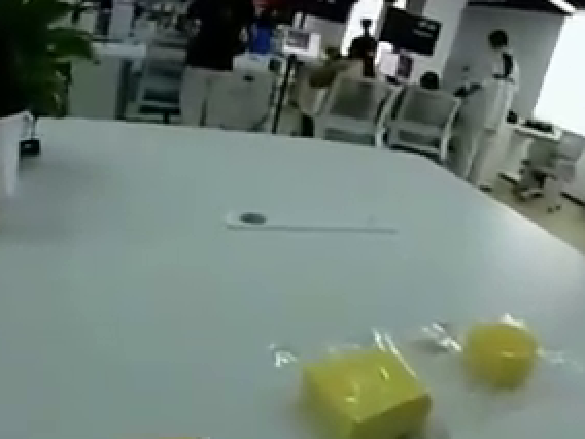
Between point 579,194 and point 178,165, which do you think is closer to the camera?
point 178,165

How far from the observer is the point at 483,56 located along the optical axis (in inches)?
239.18

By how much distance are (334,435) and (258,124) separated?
323.7 centimetres

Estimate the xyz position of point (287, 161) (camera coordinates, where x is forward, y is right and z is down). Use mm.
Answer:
(1025, -15, -134)

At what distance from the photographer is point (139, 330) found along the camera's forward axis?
15.87 inches

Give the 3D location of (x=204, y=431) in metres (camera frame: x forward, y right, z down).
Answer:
(0.307, -0.078, 0.158)

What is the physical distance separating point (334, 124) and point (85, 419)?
2694 millimetres

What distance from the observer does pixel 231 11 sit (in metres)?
2.680

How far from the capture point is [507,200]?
4099 millimetres

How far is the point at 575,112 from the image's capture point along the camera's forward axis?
4601 mm

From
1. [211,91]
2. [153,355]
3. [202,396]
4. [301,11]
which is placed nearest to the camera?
[202,396]

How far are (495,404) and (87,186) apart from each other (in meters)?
0.683

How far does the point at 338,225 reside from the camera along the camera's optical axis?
72.0 centimetres

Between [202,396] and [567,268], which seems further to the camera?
[567,268]

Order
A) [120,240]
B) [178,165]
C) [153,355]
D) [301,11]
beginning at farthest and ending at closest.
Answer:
[301,11]
[178,165]
[120,240]
[153,355]

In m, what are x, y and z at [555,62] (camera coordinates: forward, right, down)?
(4.930, 3.453, -2.258)

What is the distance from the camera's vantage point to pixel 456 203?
0.971 meters

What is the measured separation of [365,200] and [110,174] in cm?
50.6

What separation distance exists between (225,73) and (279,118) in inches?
44.26

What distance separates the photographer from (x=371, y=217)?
2.580 ft

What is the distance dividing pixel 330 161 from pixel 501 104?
10.138ft

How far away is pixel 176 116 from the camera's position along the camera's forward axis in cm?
323.8

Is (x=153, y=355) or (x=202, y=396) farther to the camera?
(x=153, y=355)
